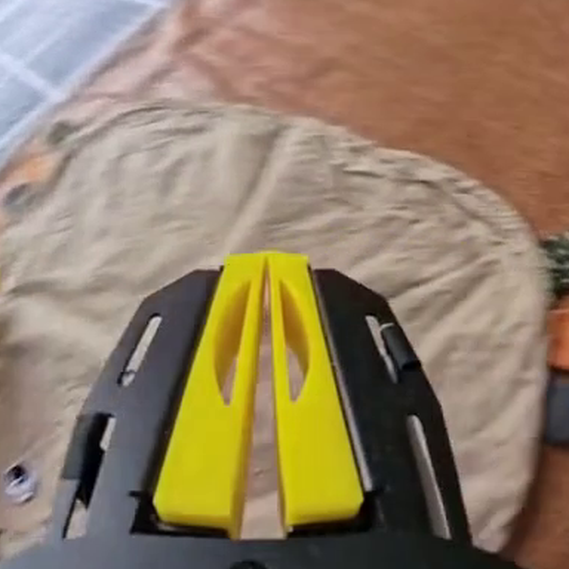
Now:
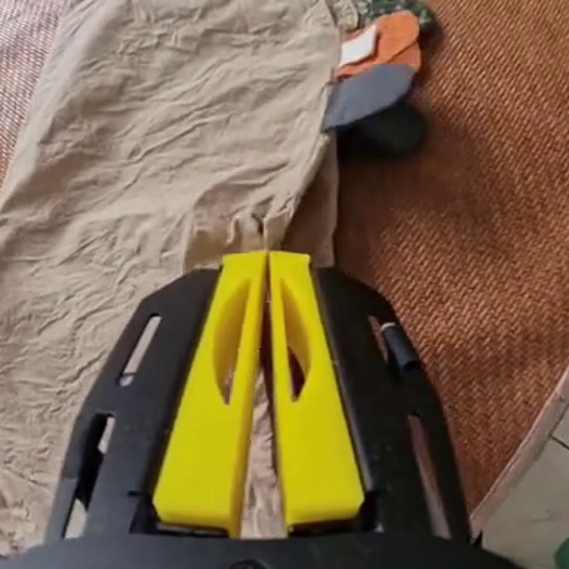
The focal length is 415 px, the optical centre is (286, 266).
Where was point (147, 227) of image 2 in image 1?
hidden
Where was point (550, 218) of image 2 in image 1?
[568, 478]
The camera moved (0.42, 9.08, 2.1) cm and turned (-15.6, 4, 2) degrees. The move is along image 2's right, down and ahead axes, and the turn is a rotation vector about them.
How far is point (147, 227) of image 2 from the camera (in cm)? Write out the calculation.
Match in image 1: hidden, so can't triangulate
Depth by eye ≈ 24.7 cm
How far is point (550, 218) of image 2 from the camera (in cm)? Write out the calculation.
Match in image 1: (568, 478)
Lens distortion: too large to triangulate
Depth by eye ≈ 21.6 cm
